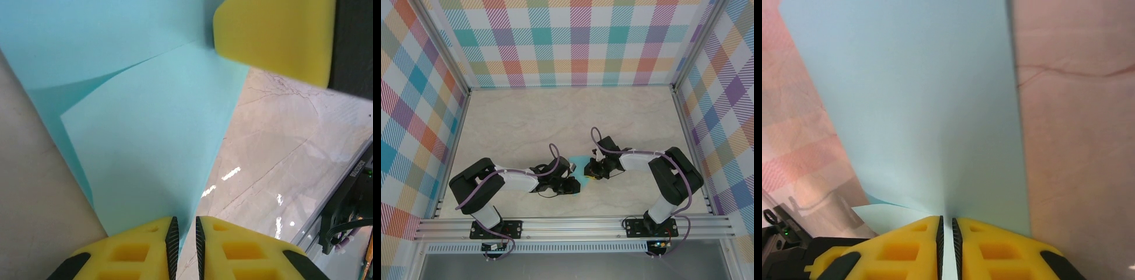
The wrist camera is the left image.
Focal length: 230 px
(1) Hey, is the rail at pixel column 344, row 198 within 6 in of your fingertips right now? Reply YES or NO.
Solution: NO.
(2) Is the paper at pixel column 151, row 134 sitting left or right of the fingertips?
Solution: left
